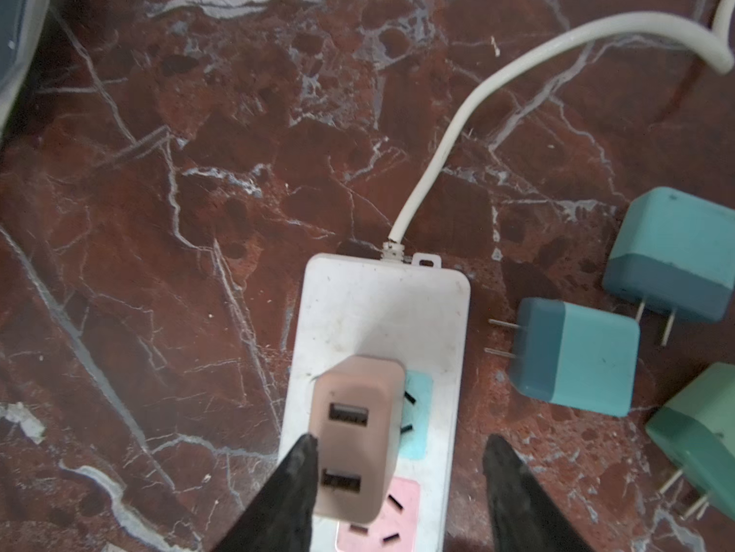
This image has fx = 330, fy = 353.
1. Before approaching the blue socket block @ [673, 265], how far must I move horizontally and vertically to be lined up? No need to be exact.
The offset is 12 centimeters right and 2 centimeters up.
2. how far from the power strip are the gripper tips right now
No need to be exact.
That's about 6 centimeters.
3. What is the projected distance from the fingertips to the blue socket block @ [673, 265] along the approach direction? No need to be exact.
Around 6 centimeters forward.
